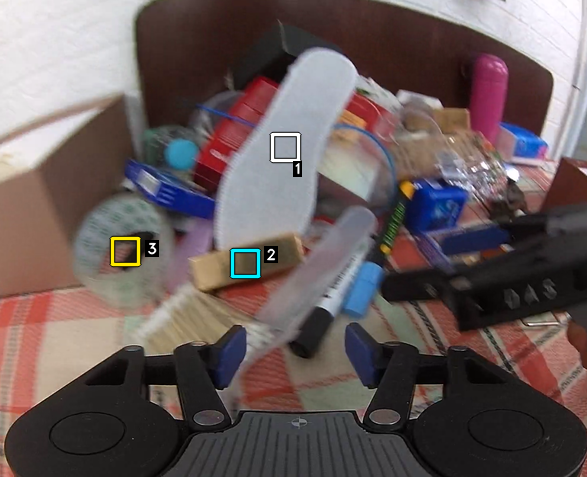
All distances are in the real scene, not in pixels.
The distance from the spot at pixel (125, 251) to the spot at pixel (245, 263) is 5.3 inches.
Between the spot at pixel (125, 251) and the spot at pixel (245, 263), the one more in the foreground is the spot at pixel (245, 263).
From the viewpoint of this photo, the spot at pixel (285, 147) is 9.5 inches away.
